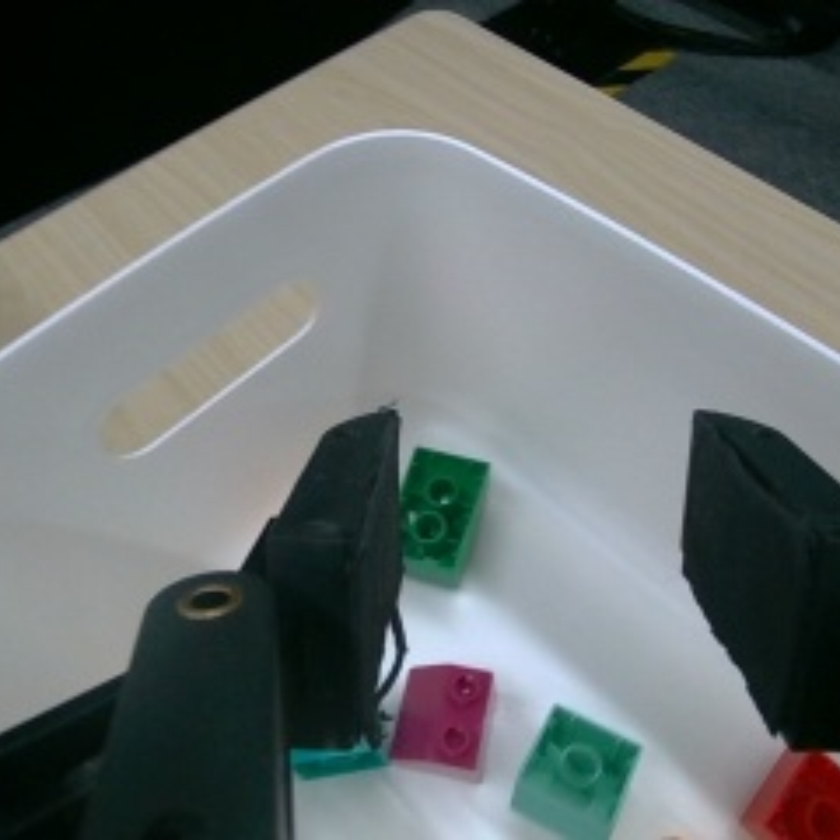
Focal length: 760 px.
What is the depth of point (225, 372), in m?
0.369
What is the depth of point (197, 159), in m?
0.457
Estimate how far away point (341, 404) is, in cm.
30.5
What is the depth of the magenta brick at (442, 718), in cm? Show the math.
True size ≈ 3.1 cm
Endpoints: (434, 766), (451, 666)
Apparent size = √((451 − 434)² + (766 − 666)²) = 101 px
Depth = focal length × true size ÷ apparent size = 760 × 3.1 ÷ 101 = 23.3 cm
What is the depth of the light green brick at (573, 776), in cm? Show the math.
True size ≈ 3.2 cm
Endpoints: (529, 754), (620, 800)
Apparent size = √((620 − 529)² + (800 − 754)²) = 102 px
Depth = focal length × true size ÷ apparent size = 760 × 3.2 ÷ 102 = 23.8 cm
